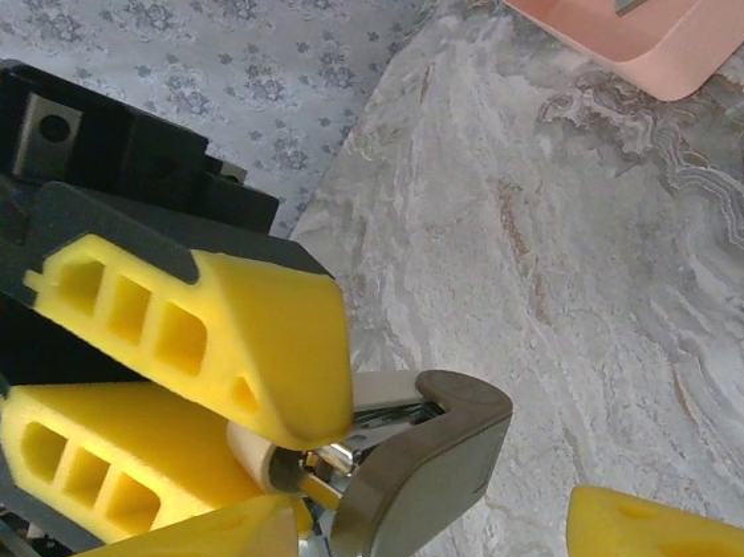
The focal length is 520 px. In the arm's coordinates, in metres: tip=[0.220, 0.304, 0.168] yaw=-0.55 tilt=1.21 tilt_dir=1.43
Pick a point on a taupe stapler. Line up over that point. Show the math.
Taupe stapler: pixel (425, 464)
Where the gripper would land: (432, 515)
Gap right in the picture ≈ 0.003 m
Gap up in the picture ≈ 0.007 m
Picture right, in the arm's axes = (cos(yaw), sin(yaw)) = (cos(-0.55), sin(-0.55)) = (0.853, -0.523)
Picture up, in the arm's axes = (-sin(yaw), cos(yaw)) = (0.523, 0.853)
Move = gap right × picture right + gap up × picture up = 0.003 × (0.853, -0.523) + 0.007 × (0.523, 0.853) = (0.006, 0.004) m
New position = tip + move = (0.220, 0.304) + (0.006, 0.004) = (0.226, 0.308) m
Length of the move = √(0.006² + 0.004²) = 0.007 m
Lined up to begin with (within 0.02 m)? 0.007 < 0.02, so yes
